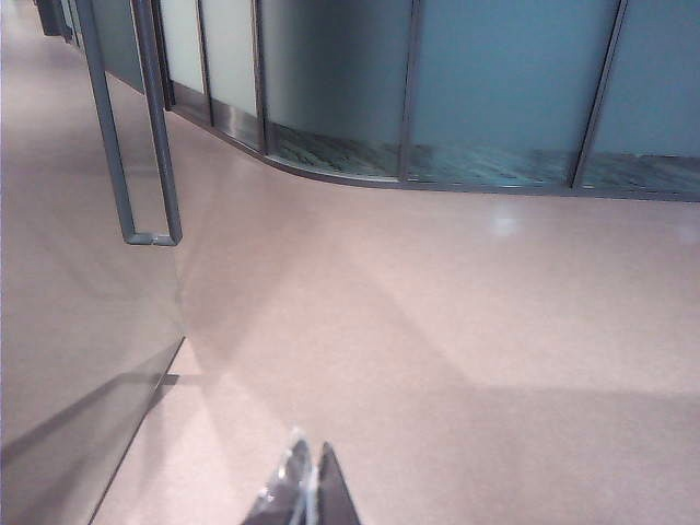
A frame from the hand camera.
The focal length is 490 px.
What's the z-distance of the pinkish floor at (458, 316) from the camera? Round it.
1.7 m
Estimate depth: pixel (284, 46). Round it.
2.5 m
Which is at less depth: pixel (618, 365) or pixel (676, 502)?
Pixel (676, 502)
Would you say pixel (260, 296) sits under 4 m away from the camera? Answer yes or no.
Yes
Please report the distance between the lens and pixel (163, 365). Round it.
1.4 m
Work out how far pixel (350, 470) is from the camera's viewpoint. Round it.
1.1 m
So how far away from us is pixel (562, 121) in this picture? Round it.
2.5 m
